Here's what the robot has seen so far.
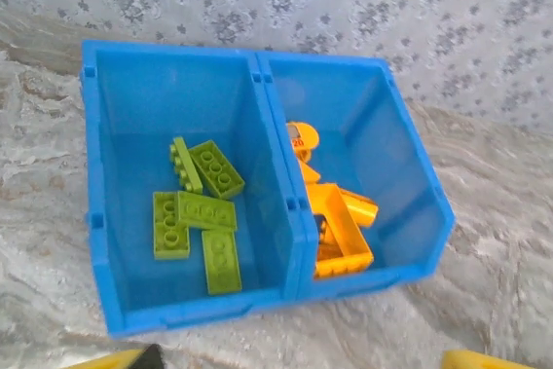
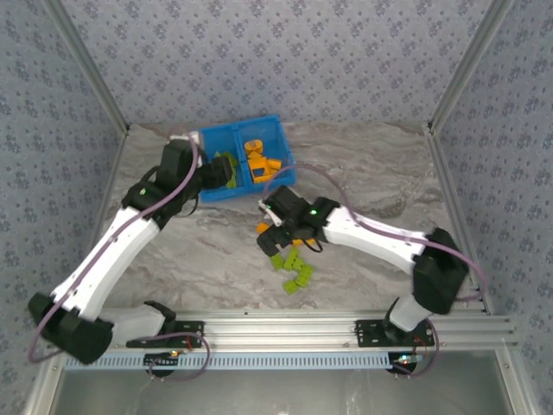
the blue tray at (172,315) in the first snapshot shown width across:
30.2 centimeters
